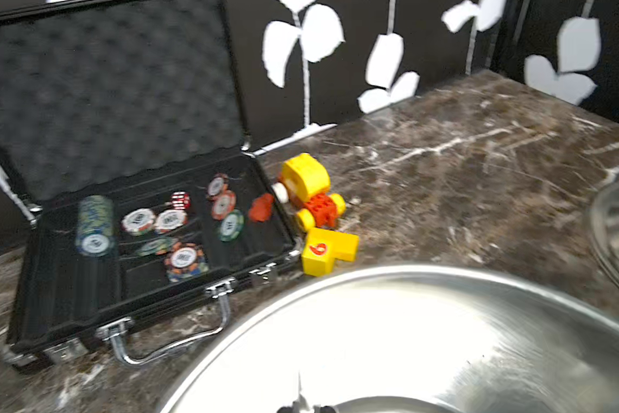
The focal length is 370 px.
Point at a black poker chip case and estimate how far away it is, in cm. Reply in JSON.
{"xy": [94, 87], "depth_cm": 42.7}
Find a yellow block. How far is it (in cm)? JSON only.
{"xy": [329, 245], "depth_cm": 41.0}
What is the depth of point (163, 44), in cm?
43.0
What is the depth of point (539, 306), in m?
0.18
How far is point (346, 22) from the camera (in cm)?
58.7
